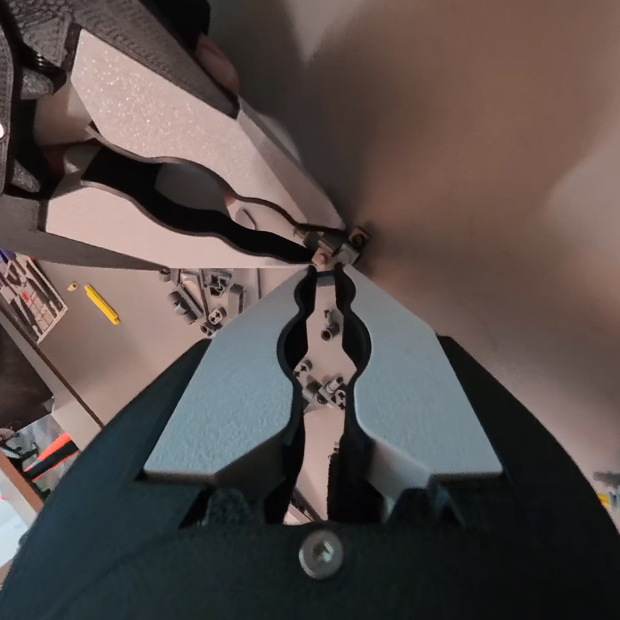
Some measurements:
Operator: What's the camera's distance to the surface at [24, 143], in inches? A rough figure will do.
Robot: Maybe 4 inches.
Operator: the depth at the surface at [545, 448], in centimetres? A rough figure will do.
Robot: It's 7 centimetres away.
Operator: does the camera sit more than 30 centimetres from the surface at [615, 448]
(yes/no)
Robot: no
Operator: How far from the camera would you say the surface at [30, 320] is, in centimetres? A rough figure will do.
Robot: 46 centimetres from the camera.
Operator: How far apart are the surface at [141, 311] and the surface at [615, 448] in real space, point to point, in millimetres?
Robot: Somewhere around 303 millimetres.
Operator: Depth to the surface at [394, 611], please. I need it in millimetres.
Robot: That's 44 millimetres.
